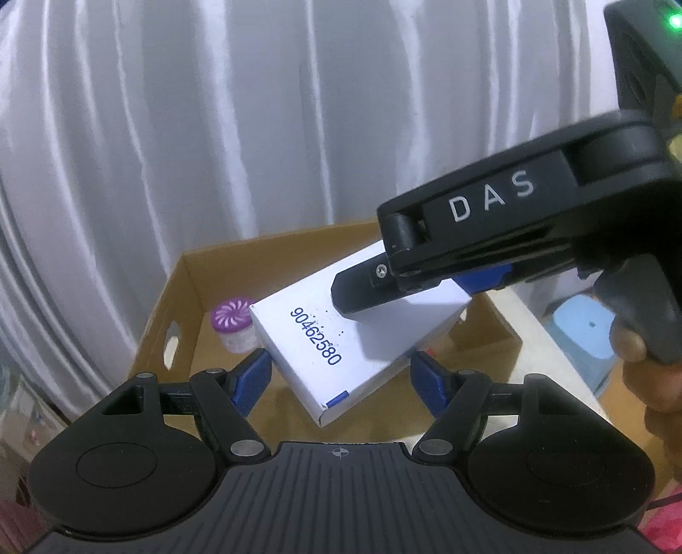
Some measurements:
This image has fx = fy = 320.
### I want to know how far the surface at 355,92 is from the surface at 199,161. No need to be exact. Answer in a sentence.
As the crow flies, the surface at 355,92 to the surface at 199,161 is 268 millimeters.

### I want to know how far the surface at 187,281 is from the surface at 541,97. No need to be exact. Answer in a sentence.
As the crow flies, the surface at 187,281 to the surface at 541,97 is 704 millimeters.

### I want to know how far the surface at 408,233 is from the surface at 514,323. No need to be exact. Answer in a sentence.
As the crow flies, the surface at 408,233 to the surface at 514,323 is 467 millimeters.

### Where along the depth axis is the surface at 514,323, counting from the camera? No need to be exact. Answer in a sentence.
In this image, the depth of the surface at 514,323 is roughly 466 millimeters.

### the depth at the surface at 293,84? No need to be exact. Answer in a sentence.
The surface at 293,84 sits 395 millimeters from the camera.

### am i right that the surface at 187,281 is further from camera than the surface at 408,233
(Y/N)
Y.

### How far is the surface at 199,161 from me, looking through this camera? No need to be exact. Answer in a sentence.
Seen from the camera, the surface at 199,161 lies at a depth of 429 millimeters.

